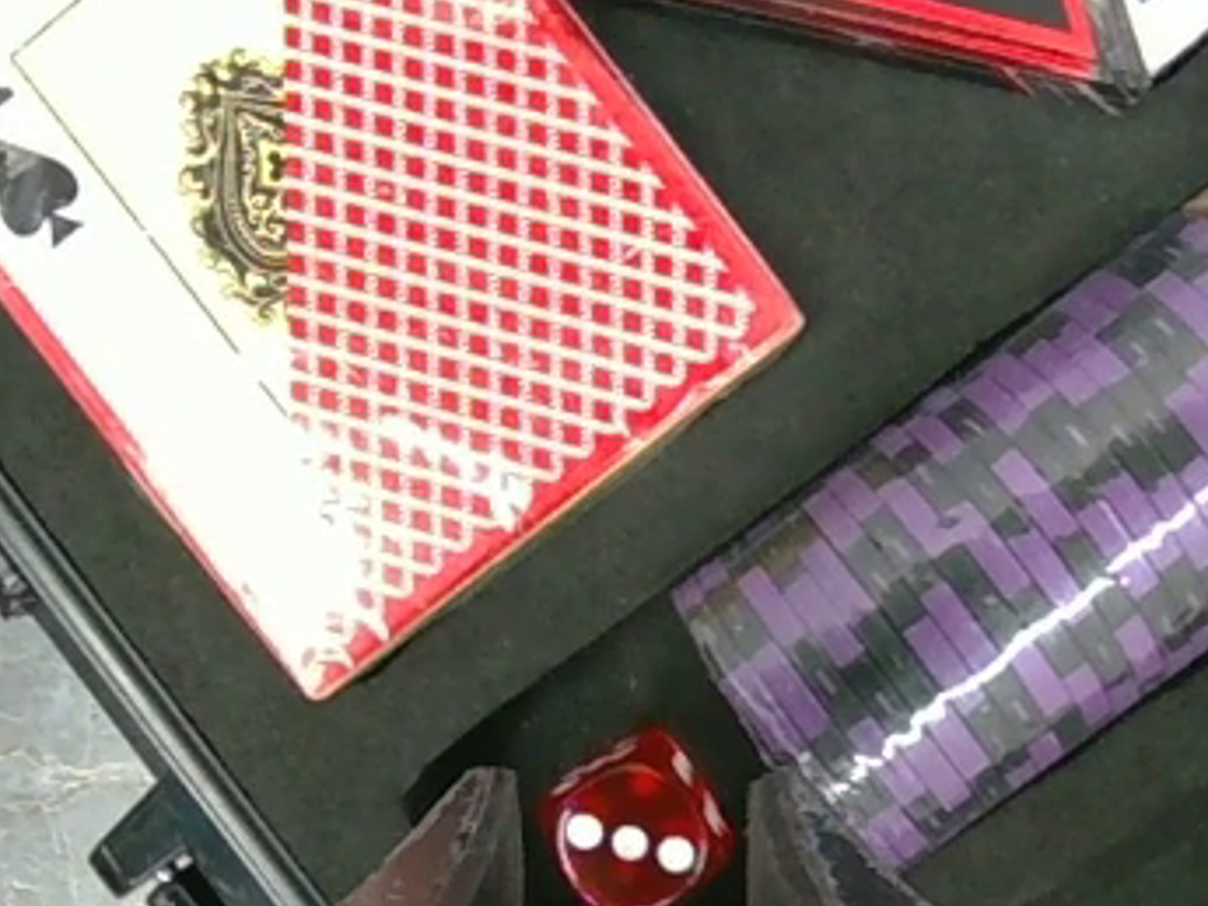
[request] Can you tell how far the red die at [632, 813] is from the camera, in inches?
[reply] 7 in.
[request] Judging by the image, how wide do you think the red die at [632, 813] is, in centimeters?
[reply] 2 cm.
